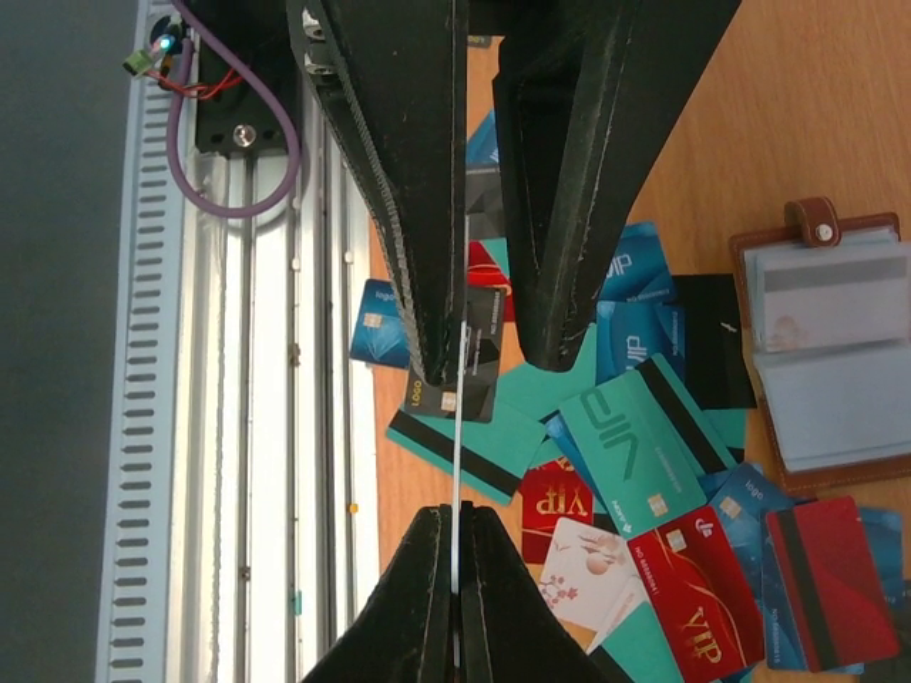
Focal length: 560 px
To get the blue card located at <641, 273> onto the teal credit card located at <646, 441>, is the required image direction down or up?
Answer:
down
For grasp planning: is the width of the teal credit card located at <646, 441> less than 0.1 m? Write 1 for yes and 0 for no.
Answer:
1
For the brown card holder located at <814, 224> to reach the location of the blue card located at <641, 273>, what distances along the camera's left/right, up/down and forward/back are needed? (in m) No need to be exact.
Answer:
left 0.09, down 0.03, forward 0.03
